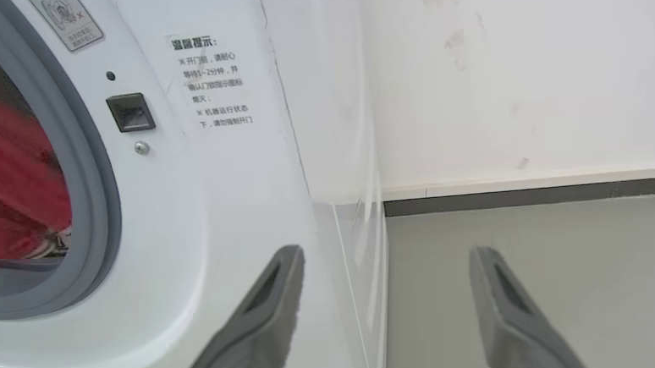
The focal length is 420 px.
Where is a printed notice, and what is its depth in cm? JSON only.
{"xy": [207, 62], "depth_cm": 21.6}
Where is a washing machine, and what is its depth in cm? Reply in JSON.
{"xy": [169, 42], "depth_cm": 21.1}
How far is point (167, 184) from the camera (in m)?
0.28
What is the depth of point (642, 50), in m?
0.76
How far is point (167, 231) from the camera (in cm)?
30.8
